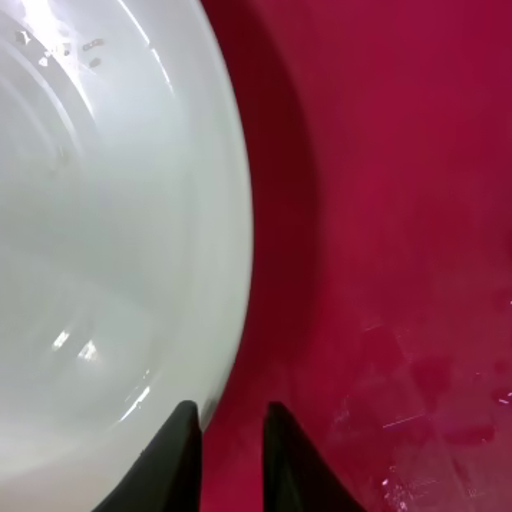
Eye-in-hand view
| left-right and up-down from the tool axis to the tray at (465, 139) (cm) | 4.9 to the right; 5.2 up |
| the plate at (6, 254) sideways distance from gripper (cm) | 5.8 to the left |
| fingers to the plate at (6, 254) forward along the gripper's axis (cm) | 3.7 |
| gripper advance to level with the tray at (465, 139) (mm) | 26 |
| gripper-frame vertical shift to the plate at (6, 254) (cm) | 2.1 up |
